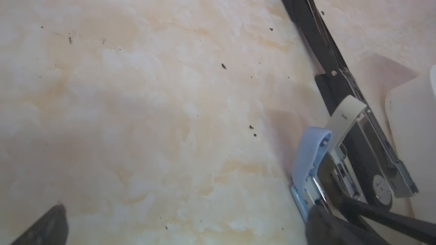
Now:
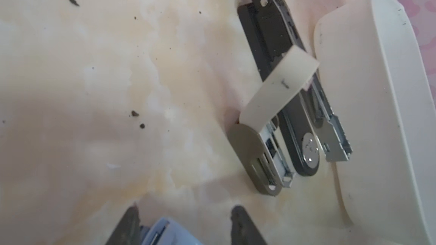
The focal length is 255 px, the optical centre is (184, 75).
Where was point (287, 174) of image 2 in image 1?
[356, 194]
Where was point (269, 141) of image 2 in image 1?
[340, 165]
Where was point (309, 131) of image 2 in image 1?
[379, 173]
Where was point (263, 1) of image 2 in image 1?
[333, 72]
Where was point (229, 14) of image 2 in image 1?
[309, 80]
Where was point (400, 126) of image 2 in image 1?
out of view
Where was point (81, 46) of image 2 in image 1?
[226, 88]
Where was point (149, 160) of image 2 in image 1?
[258, 155]
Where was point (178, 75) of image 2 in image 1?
[275, 112]
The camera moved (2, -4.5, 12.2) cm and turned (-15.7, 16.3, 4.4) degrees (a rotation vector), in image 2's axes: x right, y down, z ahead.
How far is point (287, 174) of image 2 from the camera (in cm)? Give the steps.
Same point in image 1: (356, 194)
Lens distortion: small, but non-square pixels can throw off triangulation
Depth ~ 18.5 cm
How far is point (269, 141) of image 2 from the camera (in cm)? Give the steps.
Same point in image 1: (340, 165)
Lens distortion: small, but non-square pixels can throw off triangulation
Depth ~ 17.6 cm
